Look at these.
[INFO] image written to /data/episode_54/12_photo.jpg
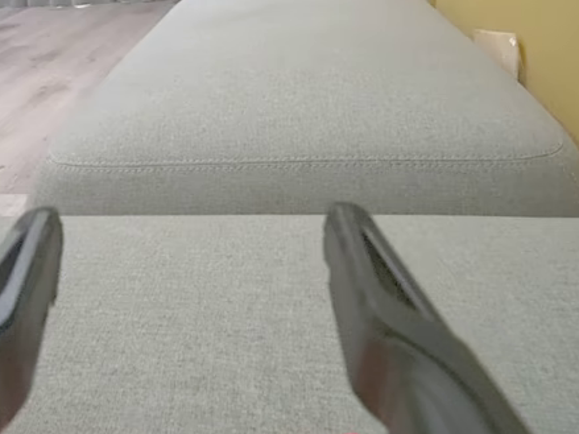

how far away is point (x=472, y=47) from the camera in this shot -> 90.3 centimetres.
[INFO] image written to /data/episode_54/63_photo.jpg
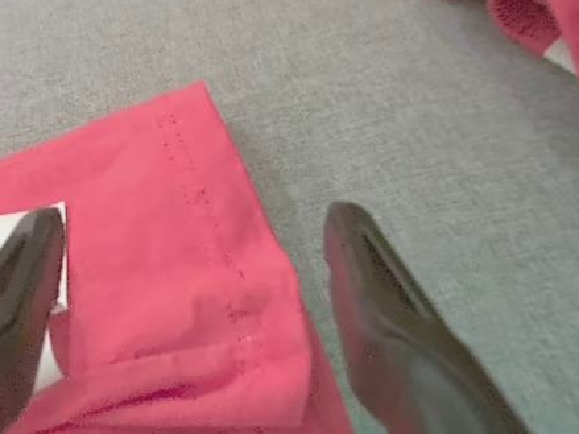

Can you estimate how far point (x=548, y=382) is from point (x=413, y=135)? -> 7.4 centimetres.
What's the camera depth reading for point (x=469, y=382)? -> 7.6 centimetres.
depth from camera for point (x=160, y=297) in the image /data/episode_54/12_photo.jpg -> 32.7 centimetres.
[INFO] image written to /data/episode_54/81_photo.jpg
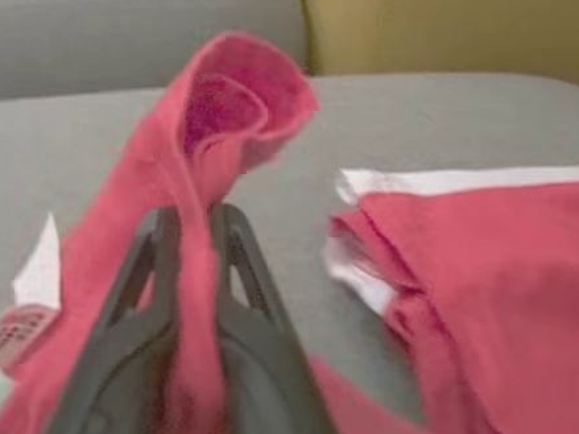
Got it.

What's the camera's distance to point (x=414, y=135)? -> 38.0 centimetres.
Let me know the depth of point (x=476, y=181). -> 28.7 centimetres.
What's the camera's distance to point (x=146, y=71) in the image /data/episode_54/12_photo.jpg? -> 80.8 centimetres.
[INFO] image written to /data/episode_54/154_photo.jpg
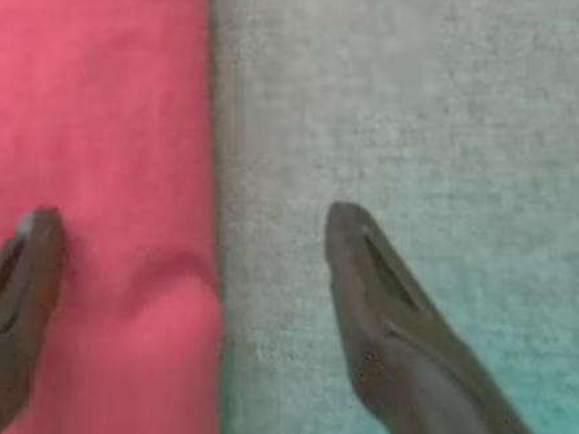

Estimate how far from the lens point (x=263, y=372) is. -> 10.6 centimetres.
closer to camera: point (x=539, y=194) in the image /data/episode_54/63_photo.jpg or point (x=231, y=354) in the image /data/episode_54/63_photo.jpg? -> Point (x=231, y=354) in the image /data/episode_54/63_photo.jpg.
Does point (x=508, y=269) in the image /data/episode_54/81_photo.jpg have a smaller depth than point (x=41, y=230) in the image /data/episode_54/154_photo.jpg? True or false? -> False.
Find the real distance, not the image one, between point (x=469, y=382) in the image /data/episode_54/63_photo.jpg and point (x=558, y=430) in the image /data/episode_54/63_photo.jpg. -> 8.1 centimetres.
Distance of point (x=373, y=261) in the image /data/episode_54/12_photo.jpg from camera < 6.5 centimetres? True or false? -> False.
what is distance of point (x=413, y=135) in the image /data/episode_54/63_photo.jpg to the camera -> 19.1 centimetres.
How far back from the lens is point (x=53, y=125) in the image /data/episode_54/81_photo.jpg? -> 34.8 centimetres.
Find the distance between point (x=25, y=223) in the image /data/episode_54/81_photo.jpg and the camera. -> 28.5 centimetres.
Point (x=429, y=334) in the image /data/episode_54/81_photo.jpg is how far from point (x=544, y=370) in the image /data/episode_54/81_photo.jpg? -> 4.0 centimetres.
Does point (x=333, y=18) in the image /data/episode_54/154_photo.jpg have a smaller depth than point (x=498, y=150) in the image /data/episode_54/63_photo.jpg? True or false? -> True.
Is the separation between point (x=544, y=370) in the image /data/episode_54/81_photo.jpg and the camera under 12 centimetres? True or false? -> False.
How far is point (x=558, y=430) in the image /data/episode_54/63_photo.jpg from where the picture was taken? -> 14.5 centimetres.
